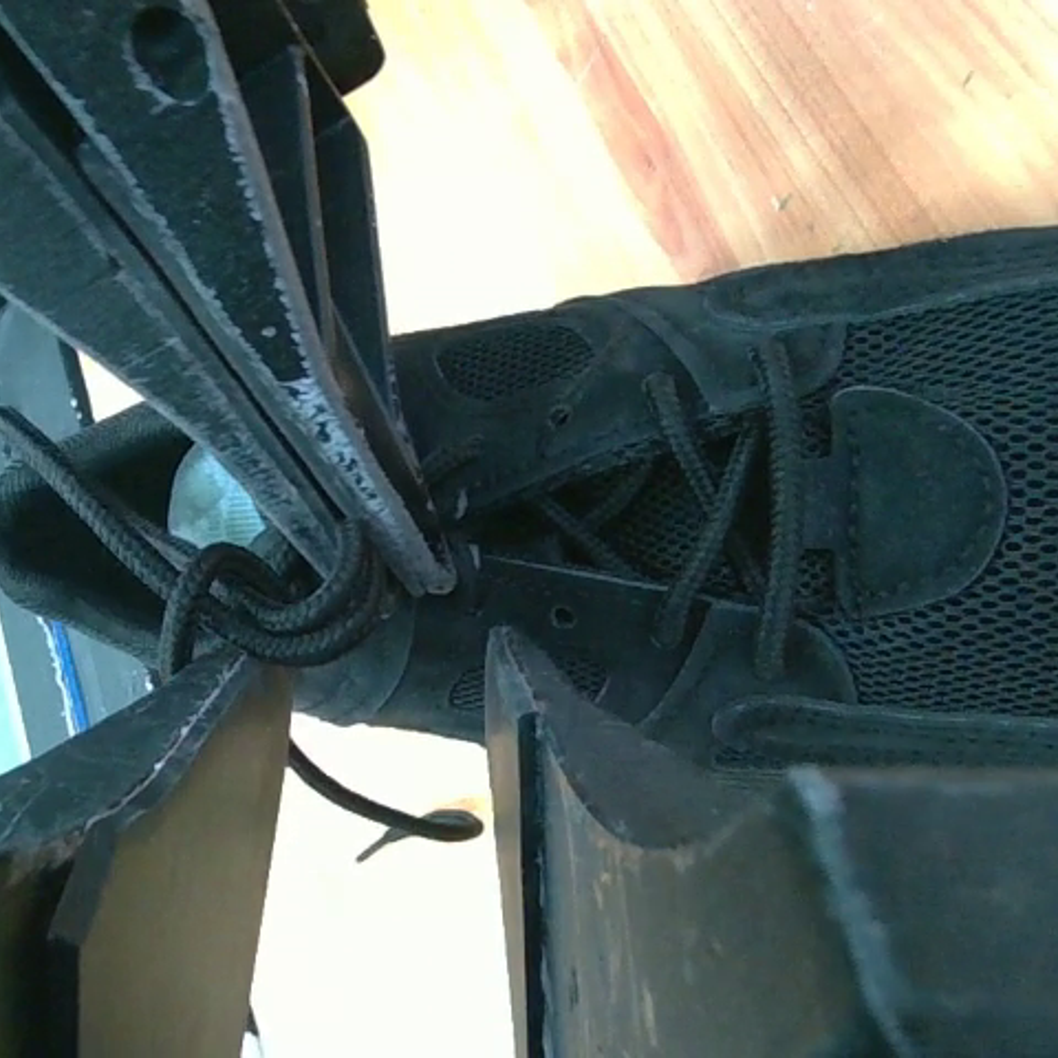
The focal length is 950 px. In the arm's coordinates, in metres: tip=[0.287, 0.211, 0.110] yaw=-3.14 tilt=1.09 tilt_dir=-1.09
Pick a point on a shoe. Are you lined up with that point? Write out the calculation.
Shoe: at (909, 505)
Where the gripper would land if lowered straight down: (678, 608)
Gap right in the image ≈ 0.071 m
Gap up in the image ≈ 0.020 m
Image right, in the arm's axes = (cos(yaw), sin(yaw)) = (cos(-3.14), sin(-3.14)) = (-1.000, -0.002)
Image up, in the arm's axes = (-sin(yaw), cos(yaw)) = (0.002, -1.000)
Move = gap right × image right + gap up × image up = 0.071 × (-1.000, -0.002) + 0.020 × (0.002, -1.000) = (-0.071, -0.020) m
Target = tip + move = (0.287, 0.211) + (-0.071, -0.020) = (0.216, 0.191) m
Distance to move = √((-0.071)² + (-0.020)²) = 0.074 m
Lined up (within 0.02 m)? 0.074 ≥ 0.02, so no
